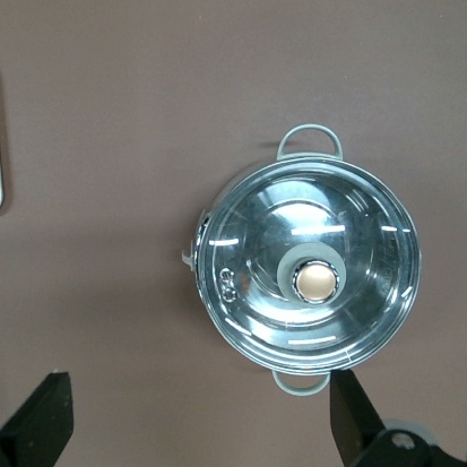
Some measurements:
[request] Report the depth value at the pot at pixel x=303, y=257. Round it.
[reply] The pot at pixel x=303, y=257 sits about 0.43 meters away.
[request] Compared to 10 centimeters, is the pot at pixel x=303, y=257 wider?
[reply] yes
